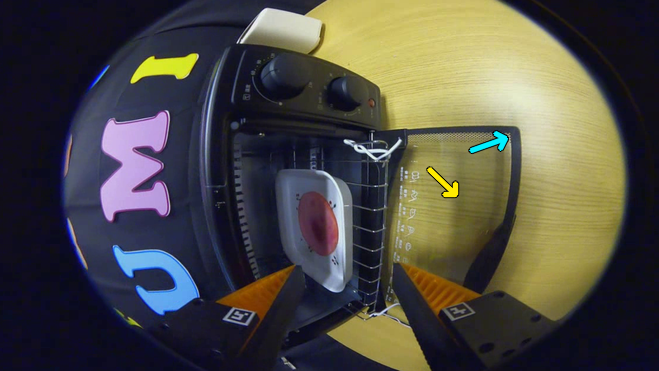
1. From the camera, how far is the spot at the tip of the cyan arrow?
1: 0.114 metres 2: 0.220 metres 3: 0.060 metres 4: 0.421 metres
1
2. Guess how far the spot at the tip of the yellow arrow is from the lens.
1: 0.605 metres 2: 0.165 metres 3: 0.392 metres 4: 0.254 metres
2
